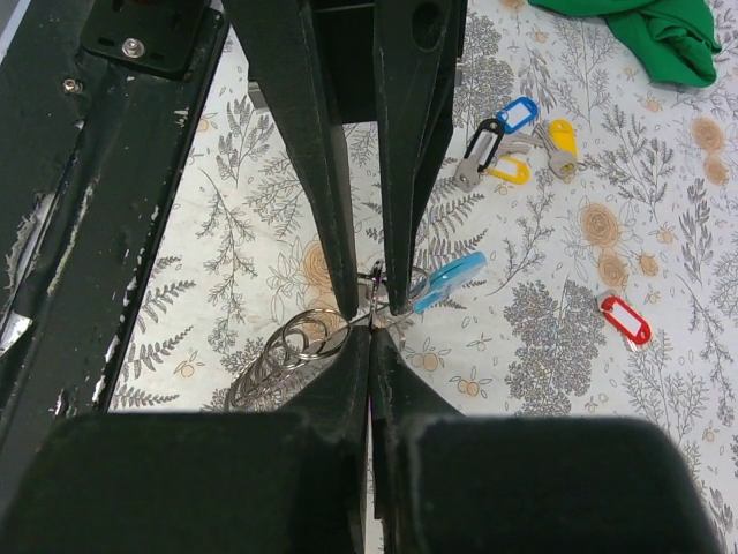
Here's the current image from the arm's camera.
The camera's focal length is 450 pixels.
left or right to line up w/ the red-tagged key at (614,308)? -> Right
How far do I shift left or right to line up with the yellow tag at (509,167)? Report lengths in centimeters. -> 11.3 cm right
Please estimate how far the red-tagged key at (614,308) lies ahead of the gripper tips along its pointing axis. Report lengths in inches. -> Around 5.4 in
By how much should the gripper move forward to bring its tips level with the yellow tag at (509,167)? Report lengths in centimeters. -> Around 23.3 cm
